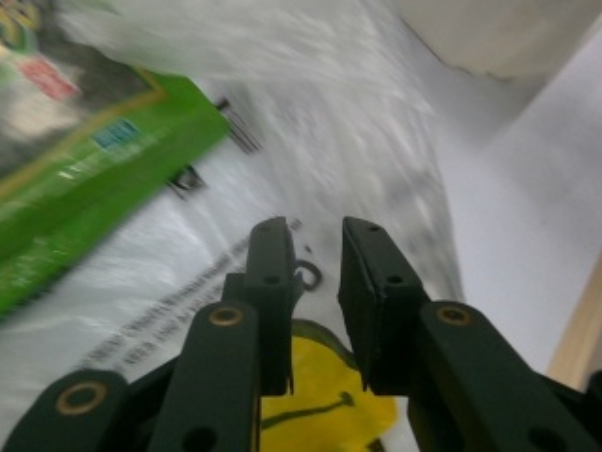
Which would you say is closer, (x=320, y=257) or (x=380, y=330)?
(x=380, y=330)

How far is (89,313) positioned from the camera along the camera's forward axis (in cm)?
11.9

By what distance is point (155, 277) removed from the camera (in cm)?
13.1

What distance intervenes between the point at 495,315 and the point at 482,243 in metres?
0.035

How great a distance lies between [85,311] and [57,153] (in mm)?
48

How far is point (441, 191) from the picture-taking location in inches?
7.99

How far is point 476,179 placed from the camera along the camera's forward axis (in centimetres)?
22.1

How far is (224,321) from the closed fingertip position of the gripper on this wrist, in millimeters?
50

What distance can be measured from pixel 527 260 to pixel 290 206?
132 millimetres

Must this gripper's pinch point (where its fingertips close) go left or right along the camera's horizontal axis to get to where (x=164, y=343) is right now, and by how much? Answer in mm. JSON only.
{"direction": "left", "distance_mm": 46}

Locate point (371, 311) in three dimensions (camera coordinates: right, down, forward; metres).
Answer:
(0.013, 0.016, 0.079)

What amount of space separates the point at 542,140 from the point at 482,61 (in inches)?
2.57

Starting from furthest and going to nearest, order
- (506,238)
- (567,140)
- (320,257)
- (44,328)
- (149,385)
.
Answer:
1. (567,140)
2. (506,238)
3. (320,257)
4. (44,328)
5. (149,385)

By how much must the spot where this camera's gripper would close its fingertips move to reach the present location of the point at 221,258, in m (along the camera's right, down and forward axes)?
(-0.031, 0.005, 0.030)

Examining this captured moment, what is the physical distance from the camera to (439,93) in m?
0.237

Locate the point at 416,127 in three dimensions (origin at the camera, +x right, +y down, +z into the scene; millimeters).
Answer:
(59, -50, 212)

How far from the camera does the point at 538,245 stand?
0.222 m

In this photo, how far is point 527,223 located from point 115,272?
0.206 metres

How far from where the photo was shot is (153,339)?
0.124 m

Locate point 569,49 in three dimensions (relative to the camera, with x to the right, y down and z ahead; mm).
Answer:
(138, -91, 219)

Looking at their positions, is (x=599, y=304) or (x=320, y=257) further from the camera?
(x=599, y=304)

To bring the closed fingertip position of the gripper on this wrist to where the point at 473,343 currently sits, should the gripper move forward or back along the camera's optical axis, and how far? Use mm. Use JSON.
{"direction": "back", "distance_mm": 47}

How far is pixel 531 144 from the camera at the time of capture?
0.255m

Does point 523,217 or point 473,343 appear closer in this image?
point 473,343

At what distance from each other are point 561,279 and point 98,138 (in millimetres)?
228

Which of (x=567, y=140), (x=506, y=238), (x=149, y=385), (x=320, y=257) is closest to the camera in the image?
(x=149, y=385)

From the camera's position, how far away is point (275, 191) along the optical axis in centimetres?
16.3
